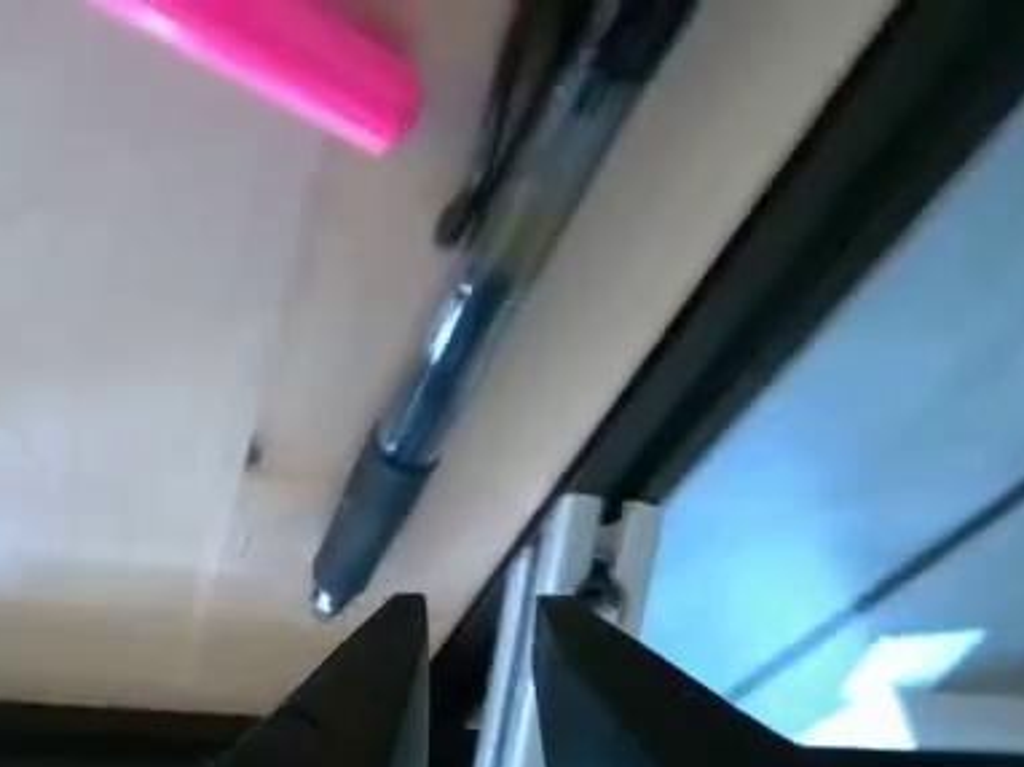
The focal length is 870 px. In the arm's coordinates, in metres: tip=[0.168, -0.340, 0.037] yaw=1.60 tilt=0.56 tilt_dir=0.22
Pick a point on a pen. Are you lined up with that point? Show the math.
Pen: pixel (408, 441)
Going straight down, the gripper lands at: (455, 450)
Gap right in the picture ≈ -0.007 m
Gap up in the picture ≈ 0.003 m
Picture right, in the arm's axes = (cos(yaw), sin(yaw)) = (cos(1.60), sin(1.60)) = (-0.029, 1.000)
Picture up, in the arm's axes = (-sin(yaw), cos(yaw)) = (-1.000, -0.029)
Move = gap right · picture right + gap up · picture up = -0.007 · (-0.029, 1.000) + 0.003 · (-1.000, -0.029) = (-0.003, -0.007) m
Target = tip + move = (0.168, -0.340) + (-0.003, -0.007) = (0.165, -0.347) m
Distance to move = √((-0.003)² + (-0.007)²) = 0.008 m
Lined up (within 0.02 m)? 0.008 < 0.02, so yes
